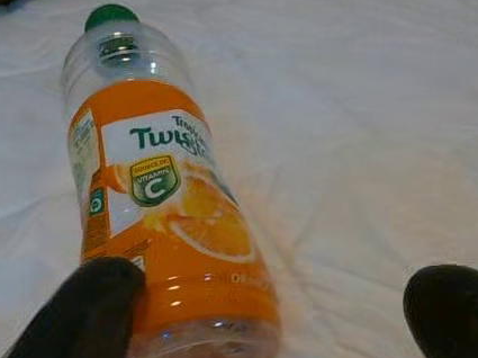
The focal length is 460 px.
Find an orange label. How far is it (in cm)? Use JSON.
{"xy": [159, 208], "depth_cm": 12.5}
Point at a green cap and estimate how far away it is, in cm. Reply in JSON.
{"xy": [109, 11], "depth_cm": 21.8}
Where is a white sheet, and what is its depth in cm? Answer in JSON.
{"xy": [404, 123], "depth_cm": 22.4}
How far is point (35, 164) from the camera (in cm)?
20.1
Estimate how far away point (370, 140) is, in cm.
21.4
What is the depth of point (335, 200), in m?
0.182
